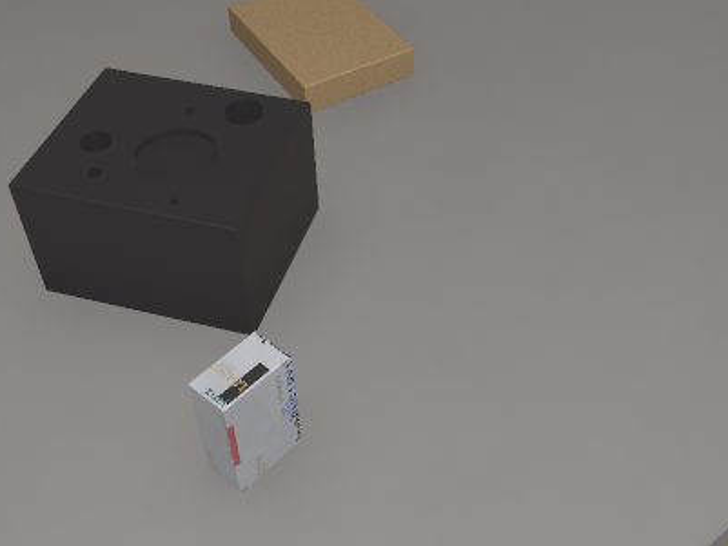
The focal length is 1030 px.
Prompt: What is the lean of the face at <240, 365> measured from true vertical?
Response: 90 degrees

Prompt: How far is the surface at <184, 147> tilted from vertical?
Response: 90 degrees

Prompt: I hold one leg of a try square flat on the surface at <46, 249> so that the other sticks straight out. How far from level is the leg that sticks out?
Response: 0 degrees

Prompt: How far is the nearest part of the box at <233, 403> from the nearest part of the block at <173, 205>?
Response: 49 millimeters

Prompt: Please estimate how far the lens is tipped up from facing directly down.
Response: 44 degrees

